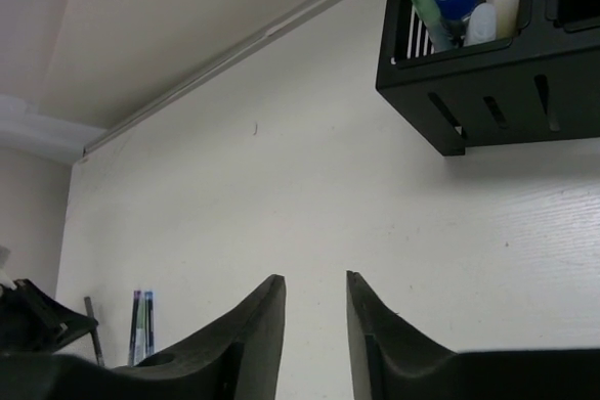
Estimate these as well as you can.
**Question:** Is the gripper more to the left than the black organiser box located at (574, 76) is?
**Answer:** Yes

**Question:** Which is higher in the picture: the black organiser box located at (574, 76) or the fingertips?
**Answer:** The black organiser box located at (574, 76)

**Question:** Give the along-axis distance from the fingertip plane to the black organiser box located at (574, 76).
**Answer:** Approximately 4.6 in

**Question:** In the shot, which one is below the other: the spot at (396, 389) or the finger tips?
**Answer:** The spot at (396, 389)

